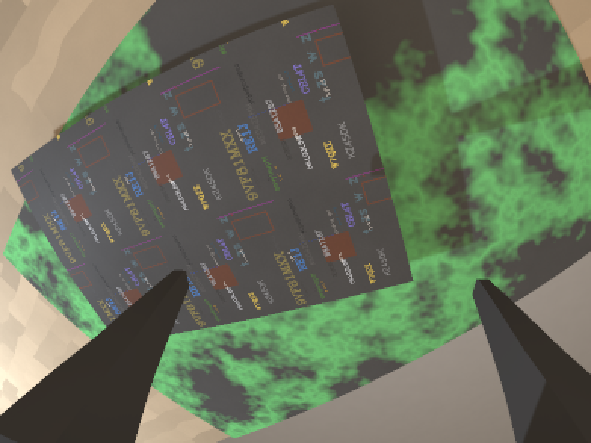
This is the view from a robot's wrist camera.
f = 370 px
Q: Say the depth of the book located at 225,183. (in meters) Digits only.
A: 0.154
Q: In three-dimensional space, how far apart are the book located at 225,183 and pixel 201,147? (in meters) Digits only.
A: 0.018
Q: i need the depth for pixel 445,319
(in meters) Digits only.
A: 0.201
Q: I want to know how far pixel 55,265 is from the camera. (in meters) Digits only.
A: 0.217
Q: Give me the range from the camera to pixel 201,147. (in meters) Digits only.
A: 0.148
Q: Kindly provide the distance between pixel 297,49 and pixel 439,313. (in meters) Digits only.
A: 0.162
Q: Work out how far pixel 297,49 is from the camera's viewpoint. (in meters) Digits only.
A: 0.126
